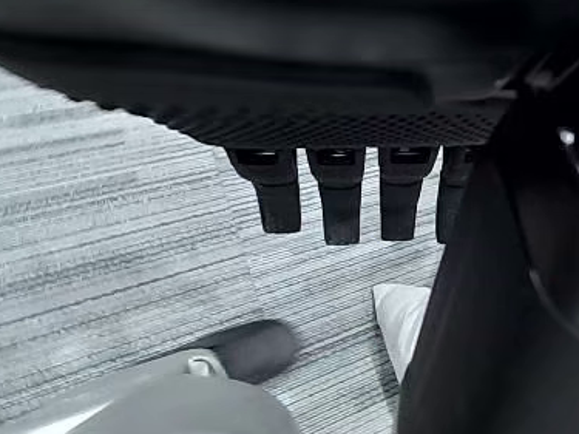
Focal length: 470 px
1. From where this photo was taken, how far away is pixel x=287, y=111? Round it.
It's 7 cm away.
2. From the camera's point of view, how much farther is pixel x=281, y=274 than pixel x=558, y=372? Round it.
About 57 cm further away.
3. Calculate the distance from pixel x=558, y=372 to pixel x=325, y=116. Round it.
Just about 5 cm.
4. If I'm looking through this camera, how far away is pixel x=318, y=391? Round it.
Pixel x=318, y=391 sits about 61 cm away.
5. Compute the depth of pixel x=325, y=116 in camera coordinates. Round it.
It's about 7 cm away.
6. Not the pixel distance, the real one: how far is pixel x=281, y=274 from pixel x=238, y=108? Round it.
roughly 56 cm
